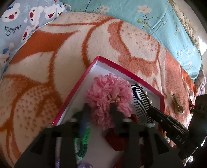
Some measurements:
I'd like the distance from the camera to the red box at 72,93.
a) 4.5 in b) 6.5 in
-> a) 4.5 in
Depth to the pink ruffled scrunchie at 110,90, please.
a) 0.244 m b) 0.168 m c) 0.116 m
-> c) 0.116 m
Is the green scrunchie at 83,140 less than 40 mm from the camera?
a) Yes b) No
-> b) No
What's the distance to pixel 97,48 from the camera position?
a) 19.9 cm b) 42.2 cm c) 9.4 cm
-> a) 19.9 cm
